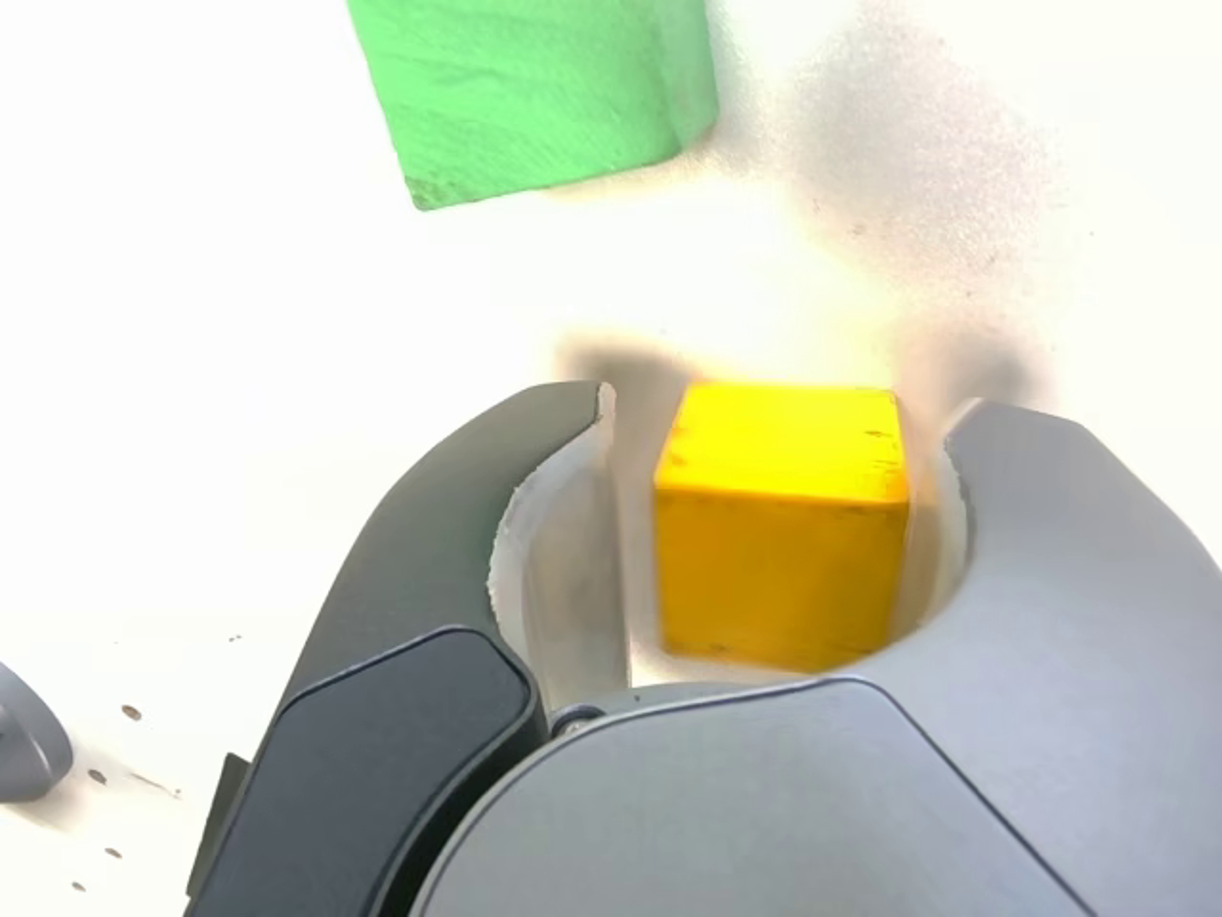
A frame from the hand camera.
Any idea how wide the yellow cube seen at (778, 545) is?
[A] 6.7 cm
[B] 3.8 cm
B
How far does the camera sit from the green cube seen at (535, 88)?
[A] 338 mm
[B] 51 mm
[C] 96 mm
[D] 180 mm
C
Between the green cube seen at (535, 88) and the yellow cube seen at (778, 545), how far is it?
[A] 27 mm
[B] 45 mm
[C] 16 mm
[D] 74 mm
D
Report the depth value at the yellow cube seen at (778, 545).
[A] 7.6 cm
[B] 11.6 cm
B
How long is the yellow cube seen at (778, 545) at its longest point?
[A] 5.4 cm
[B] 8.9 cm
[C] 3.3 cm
A
